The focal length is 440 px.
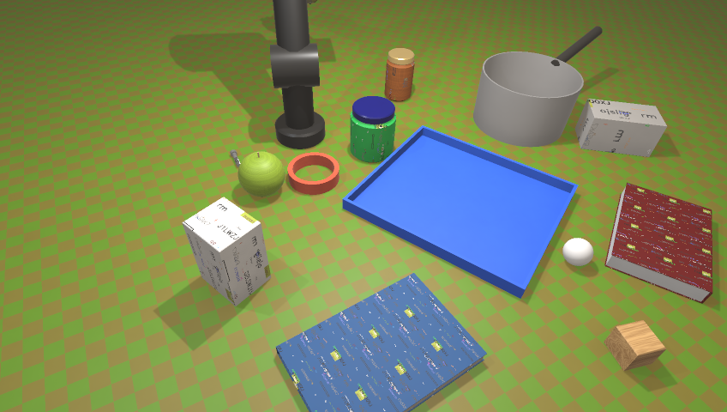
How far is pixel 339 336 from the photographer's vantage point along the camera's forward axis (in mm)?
569

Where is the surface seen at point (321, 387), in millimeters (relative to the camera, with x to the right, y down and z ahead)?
(-50, 213, 520)

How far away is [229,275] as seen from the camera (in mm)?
572

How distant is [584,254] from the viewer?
0.658 m

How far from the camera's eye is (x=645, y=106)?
0.897 meters

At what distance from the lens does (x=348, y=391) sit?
0.517 metres

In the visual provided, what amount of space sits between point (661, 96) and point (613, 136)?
0.332 meters

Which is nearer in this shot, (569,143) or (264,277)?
(264,277)

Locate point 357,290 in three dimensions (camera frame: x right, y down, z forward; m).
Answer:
(-0.009, 0.123, 0.642)

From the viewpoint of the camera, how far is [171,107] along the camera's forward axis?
98.2 centimetres

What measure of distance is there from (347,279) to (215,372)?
0.710ft

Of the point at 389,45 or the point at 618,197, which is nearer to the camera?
the point at 618,197

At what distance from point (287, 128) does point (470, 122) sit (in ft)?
1.309

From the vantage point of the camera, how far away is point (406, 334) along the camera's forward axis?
1.882 ft

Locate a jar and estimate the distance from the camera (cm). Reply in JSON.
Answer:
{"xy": [372, 129], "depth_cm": 79.9}

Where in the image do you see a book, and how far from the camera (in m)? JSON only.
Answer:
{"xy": [381, 353], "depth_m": 0.553}

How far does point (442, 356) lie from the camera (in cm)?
55.2

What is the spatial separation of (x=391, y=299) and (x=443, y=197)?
251mm

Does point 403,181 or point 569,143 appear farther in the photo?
point 569,143

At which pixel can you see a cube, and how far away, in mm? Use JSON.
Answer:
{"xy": [634, 345], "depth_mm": 544}
